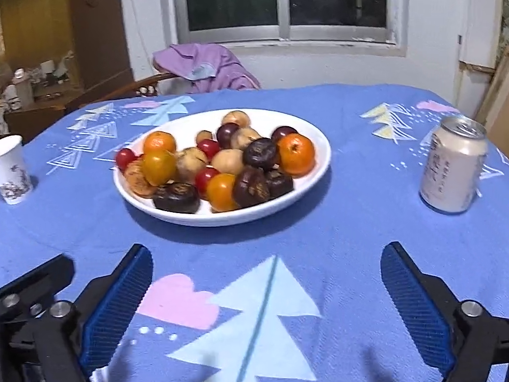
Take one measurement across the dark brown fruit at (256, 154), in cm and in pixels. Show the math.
Actual span ≈ 3.6 cm
Endpoints: (243, 154), (278, 154)
Apparent span = 278 − 243 = 35 px
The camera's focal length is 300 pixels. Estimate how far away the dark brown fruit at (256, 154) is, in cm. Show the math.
Distance = focal length × actual span ÷ apparent span = 300 × 3.6 ÷ 35 = 30.9 cm
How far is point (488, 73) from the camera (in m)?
1.174
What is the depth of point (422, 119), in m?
0.466
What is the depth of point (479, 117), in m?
1.222
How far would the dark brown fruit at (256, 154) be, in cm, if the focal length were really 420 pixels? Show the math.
Distance = focal length × actual span ÷ apparent span = 420 × 3.6 ÷ 35 = 43.2 cm
